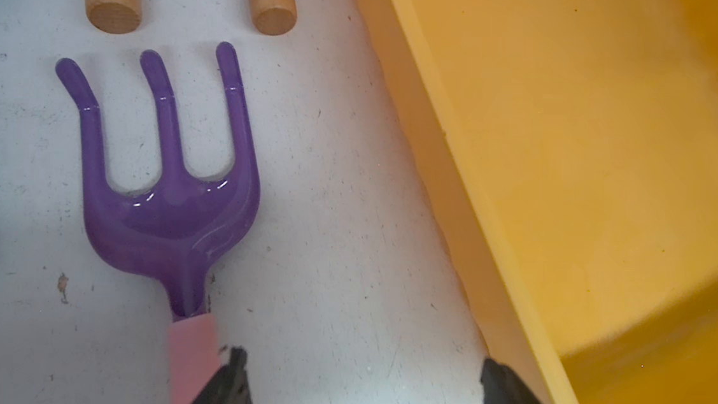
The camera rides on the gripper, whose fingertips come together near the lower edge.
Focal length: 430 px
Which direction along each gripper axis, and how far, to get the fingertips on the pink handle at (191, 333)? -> 2.5 inches to the left; 1.7 inches down; 2.0 inches forward
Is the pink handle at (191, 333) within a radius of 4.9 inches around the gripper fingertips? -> yep
